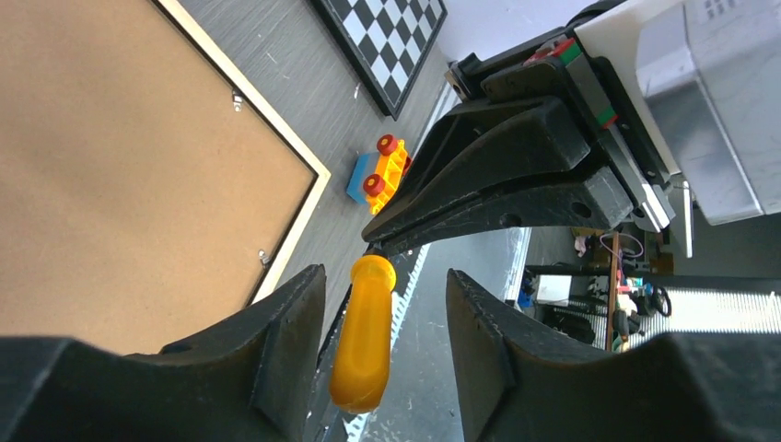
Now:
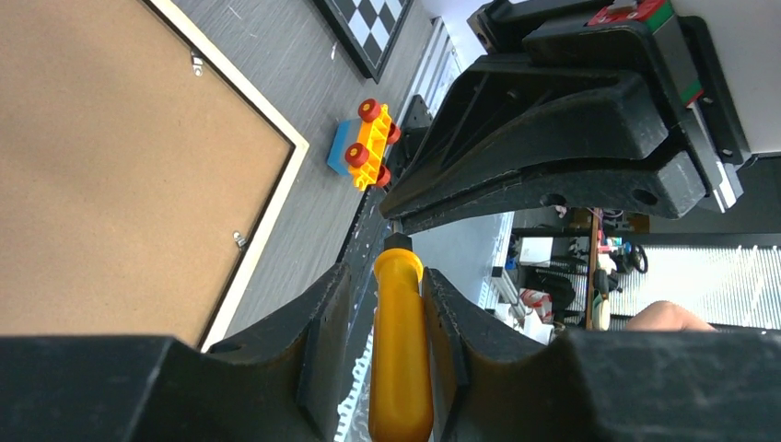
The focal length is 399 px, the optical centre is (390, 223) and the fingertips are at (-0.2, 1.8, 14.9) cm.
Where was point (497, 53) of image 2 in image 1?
[469, 101]
